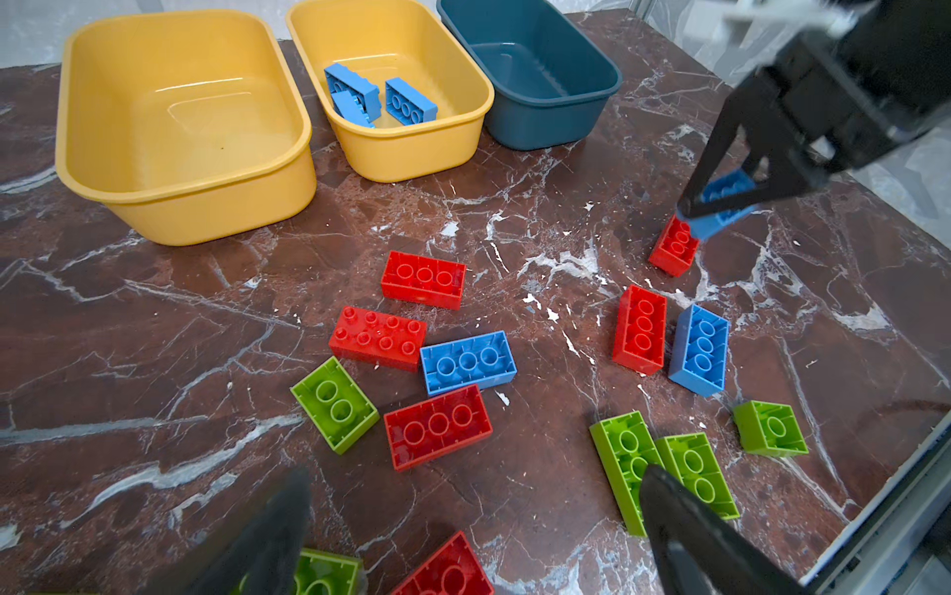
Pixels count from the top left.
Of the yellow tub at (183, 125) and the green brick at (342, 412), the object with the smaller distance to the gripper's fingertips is the green brick.
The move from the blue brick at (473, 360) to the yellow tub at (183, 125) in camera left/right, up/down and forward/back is 0.30m to the left, 0.21m up and 0.10m forward.
